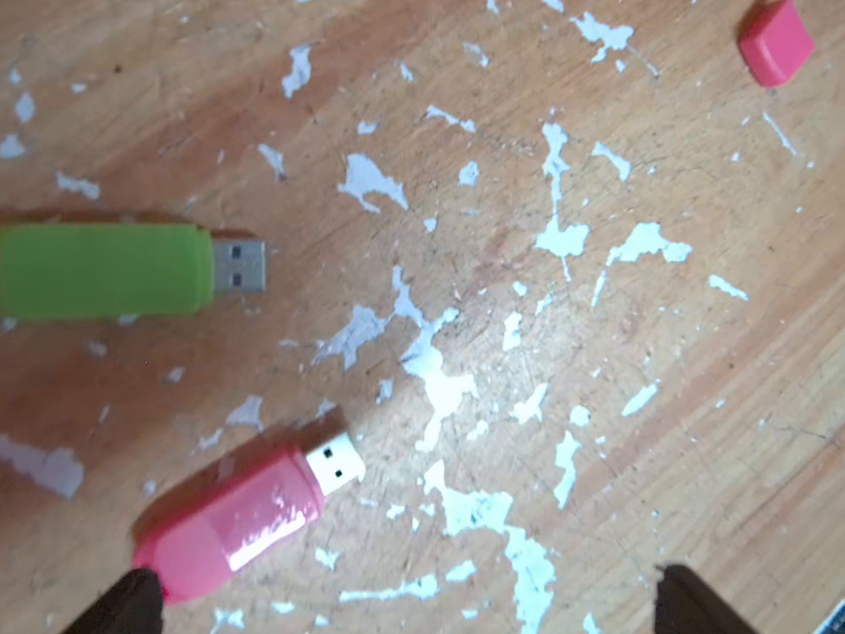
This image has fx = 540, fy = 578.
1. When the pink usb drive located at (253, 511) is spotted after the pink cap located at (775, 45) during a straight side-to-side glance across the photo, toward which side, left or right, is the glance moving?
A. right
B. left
B
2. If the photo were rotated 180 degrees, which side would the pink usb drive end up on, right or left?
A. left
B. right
B
